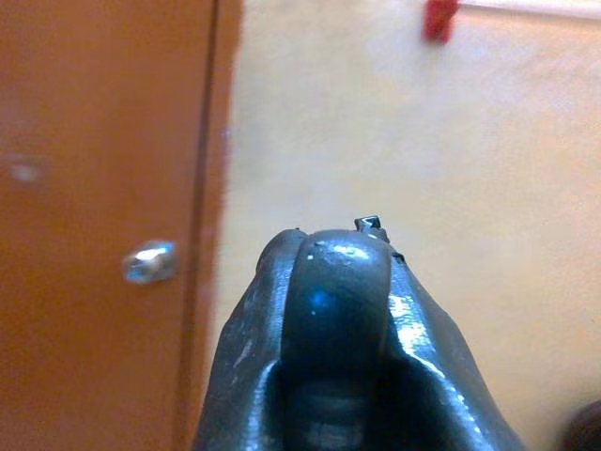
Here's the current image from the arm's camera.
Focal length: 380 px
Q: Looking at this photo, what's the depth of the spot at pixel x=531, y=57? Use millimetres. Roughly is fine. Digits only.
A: 538
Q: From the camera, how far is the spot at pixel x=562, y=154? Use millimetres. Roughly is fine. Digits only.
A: 529
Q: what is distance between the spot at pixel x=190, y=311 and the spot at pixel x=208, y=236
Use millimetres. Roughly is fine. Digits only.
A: 115
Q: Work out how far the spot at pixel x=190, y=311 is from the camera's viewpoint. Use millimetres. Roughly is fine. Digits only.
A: 562
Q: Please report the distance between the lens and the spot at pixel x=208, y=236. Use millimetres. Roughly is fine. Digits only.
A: 556
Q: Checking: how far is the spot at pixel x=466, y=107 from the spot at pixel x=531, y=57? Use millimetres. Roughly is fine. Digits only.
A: 117
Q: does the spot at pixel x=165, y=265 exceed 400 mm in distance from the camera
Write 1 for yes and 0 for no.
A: 1
